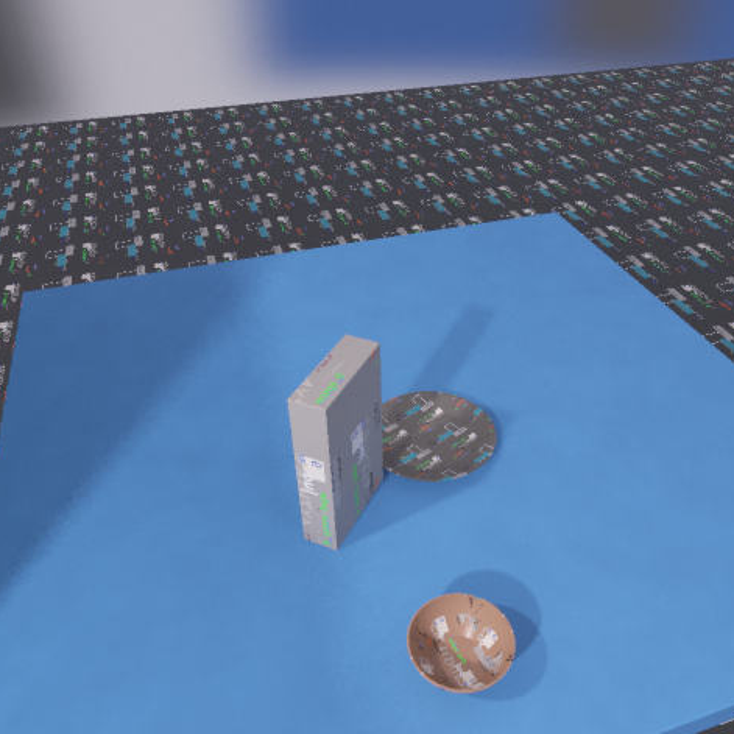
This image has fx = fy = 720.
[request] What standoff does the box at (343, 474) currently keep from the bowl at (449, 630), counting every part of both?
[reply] 0.12 m
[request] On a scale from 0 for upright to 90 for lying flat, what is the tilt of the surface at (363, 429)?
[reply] 0°
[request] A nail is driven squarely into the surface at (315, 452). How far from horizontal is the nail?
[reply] 0°
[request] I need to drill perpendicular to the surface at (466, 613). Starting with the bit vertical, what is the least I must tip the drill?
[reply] 56°
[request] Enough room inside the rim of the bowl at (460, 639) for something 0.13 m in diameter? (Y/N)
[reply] N
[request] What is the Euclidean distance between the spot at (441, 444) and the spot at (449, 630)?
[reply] 0.24 m
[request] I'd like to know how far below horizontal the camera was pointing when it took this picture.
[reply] 37°
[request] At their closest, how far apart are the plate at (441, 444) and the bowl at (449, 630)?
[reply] 0.16 m
